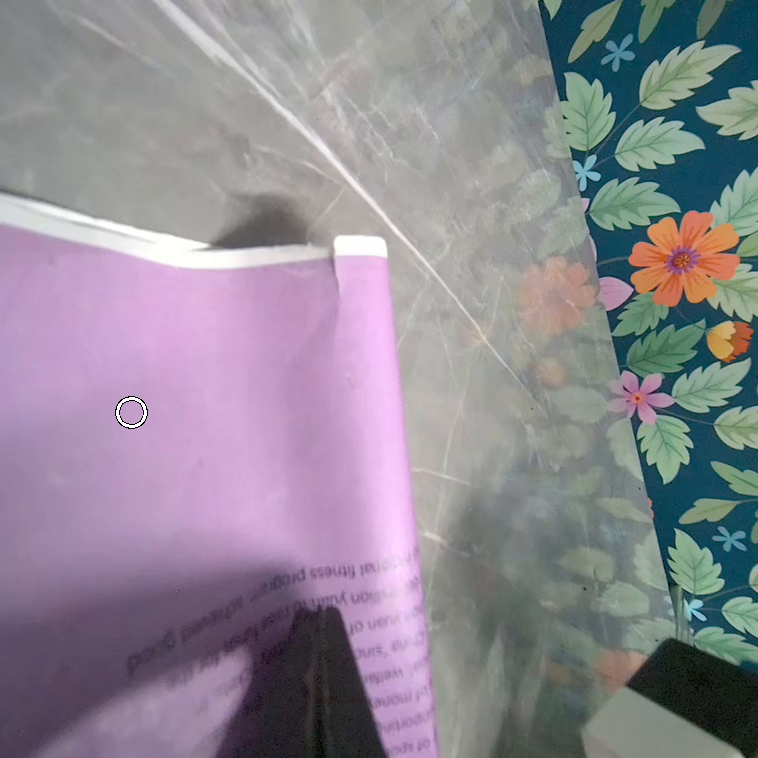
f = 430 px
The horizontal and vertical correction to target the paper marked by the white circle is 35 mm left and 49 mm up.
